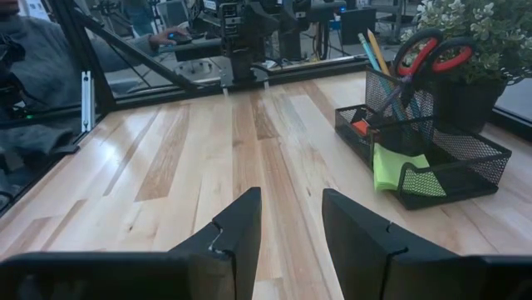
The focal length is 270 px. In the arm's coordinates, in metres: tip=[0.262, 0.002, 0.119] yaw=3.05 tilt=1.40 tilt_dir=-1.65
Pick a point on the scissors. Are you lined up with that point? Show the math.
Scissors: at (429, 66)
Where the gripper would land if it went straight down: below the image
Gap right in the image ~ 0.180 m
Gap up in the image ~ 0.240 m
Image right, in the arm's axes = (cos(yaw), sin(yaw)) = (cos(3.05), sin(3.05)) = (-0.996, 0.091)
Image up, in the arm's axes = (-sin(yaw), cos(yaw)) = (-0.091, -0.996)
Move = gap right * image right + gap up * image up = 0.180 * (-0.996, 0.091) + 0.240 * (-0.091, -0.996) = (-0.201, -0.223) m
Goal = tip + move = (0.262, 0.002) + (-0.201, -0.223) = (0.061, -0.221) m
Length of the move = sqrt((-0.201)**2 + (-0.223)**2) = 0.300 m
Lined up (within 0.02 m)? 0.300 >= 0.02, so no
